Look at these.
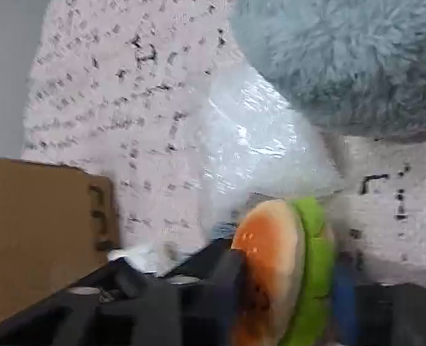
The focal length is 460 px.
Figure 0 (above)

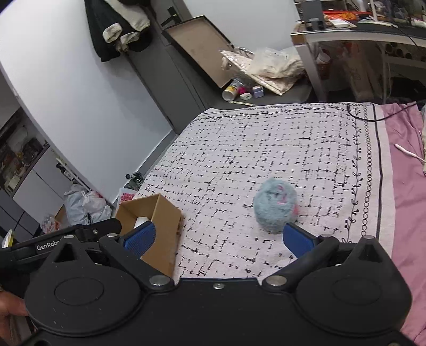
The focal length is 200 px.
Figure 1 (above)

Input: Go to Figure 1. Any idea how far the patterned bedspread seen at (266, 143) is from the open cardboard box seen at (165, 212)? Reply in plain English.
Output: About 309 millimetres.
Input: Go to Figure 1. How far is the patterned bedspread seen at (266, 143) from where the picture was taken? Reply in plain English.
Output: Somewhere near 513 millimetres.
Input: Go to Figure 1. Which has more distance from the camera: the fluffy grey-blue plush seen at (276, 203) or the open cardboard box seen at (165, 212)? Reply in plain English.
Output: Looks like the open cardboard box.
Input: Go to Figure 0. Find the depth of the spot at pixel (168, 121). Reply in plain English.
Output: About 274 millimetres.
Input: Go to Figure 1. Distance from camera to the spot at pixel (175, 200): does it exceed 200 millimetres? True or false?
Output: True.
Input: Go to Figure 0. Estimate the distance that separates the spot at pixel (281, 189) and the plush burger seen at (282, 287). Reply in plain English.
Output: The distance is about 63 millimetres.
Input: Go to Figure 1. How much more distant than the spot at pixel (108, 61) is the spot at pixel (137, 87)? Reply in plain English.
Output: That's about 274 millimetres.
